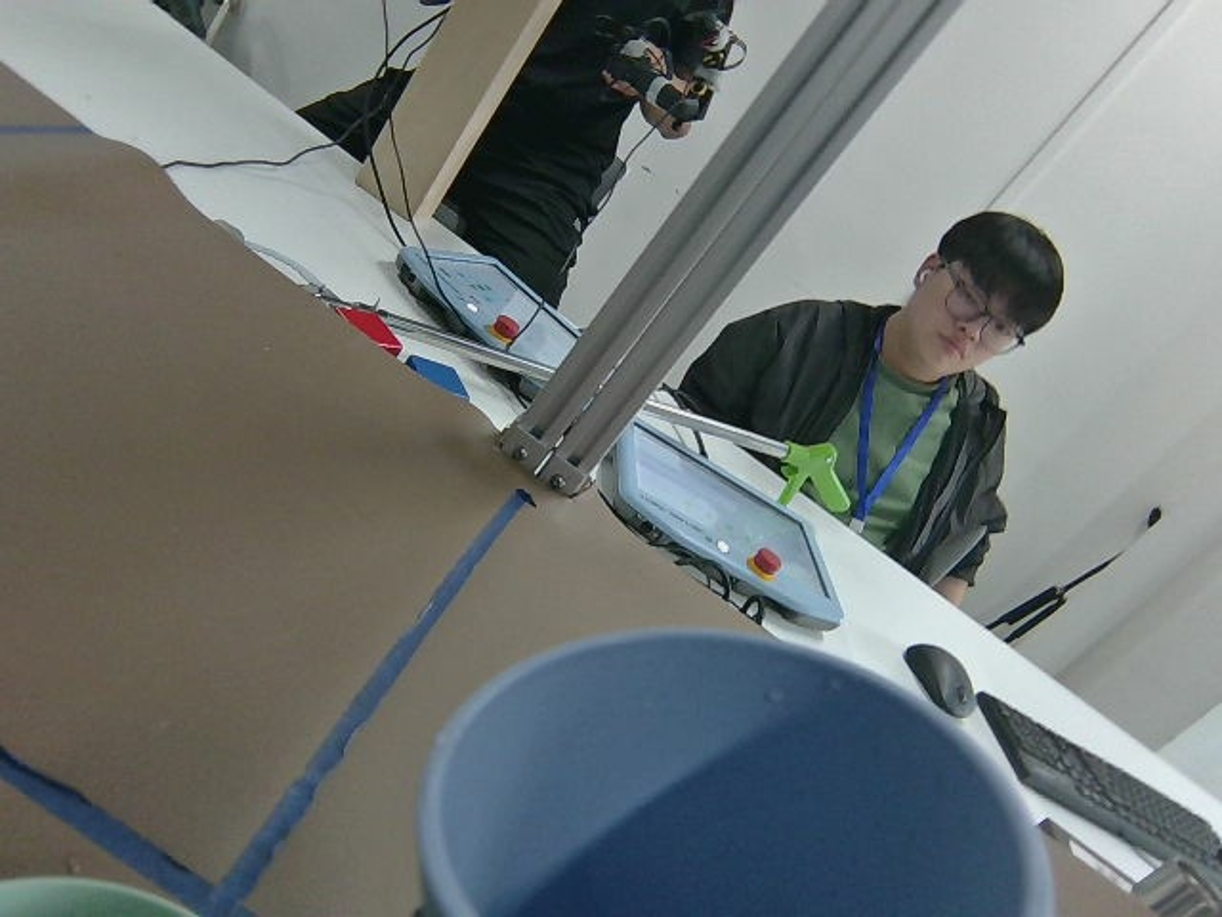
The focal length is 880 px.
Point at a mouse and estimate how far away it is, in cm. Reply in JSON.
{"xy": [936, 667], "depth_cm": 103.9}
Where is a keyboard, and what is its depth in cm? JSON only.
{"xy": [1058, 768], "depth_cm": 103.2}
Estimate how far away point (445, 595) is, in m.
0.461
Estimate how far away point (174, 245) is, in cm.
57.4
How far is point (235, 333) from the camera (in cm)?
53.7
